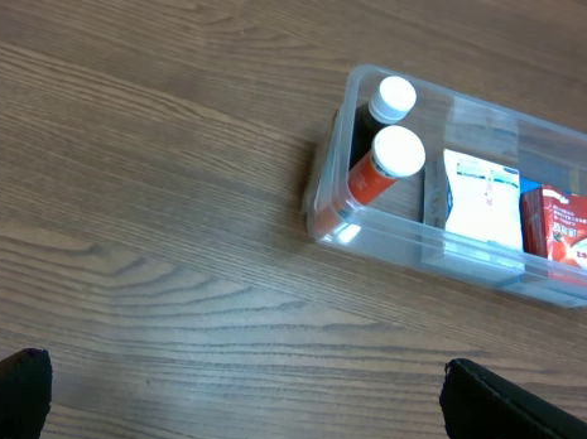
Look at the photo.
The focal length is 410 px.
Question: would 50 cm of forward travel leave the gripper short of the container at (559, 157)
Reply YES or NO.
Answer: NO

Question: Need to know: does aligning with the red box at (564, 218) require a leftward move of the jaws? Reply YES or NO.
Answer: NO

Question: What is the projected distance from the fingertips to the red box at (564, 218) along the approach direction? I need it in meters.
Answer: 0.259 m

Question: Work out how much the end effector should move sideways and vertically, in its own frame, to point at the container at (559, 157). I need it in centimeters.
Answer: right by 29.0 cm, then down by 3.4 cm

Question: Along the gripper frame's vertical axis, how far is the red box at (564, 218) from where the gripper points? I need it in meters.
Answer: down by 0.080 m

